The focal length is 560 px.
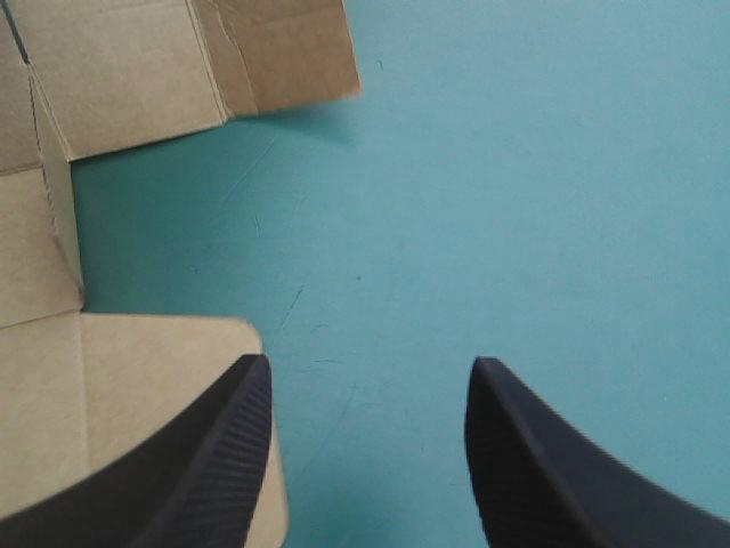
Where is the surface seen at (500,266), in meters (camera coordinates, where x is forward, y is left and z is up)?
(0.364, -0.088, -0.012)

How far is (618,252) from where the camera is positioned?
1.225 feet

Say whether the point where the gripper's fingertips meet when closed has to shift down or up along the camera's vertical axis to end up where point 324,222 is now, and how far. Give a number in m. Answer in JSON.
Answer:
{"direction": "up", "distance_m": 0.049}

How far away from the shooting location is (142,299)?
1.091ft

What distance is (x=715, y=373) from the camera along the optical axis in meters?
0.345

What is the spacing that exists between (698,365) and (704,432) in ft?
0.128

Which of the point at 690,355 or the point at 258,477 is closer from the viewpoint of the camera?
the point at 258,477

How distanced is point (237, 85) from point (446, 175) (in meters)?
0.155

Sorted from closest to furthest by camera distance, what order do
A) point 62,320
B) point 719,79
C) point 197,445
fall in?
point 197,445 → point 62,320 → point 719,79

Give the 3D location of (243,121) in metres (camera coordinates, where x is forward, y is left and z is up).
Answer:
(0.394, 0.084, 0.088)

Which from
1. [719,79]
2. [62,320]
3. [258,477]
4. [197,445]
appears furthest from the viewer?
[719,79]

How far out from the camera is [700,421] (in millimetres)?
333

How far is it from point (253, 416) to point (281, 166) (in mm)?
293

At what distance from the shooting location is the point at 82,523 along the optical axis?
6.2 centimetres

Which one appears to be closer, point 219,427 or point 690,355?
point 219,427

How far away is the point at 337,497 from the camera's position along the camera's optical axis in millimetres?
302

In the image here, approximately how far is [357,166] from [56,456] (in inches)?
9.53

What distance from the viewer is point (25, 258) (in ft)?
1.060

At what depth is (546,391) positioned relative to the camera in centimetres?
33.4

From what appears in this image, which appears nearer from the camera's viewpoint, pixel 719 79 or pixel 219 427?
pixel 219 427

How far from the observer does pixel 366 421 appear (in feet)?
1.043

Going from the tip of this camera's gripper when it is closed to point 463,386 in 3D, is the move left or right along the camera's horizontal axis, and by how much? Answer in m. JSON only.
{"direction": "right", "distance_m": 0.057}

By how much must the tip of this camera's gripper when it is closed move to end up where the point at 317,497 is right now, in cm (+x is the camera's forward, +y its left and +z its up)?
(17.8, 2.6, -10.0)

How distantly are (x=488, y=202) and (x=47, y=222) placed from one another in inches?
10.82

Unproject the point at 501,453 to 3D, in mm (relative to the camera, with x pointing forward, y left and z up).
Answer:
(98, -24, -36)

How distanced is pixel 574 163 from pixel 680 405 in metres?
0.170

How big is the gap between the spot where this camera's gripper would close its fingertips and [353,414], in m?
0.205
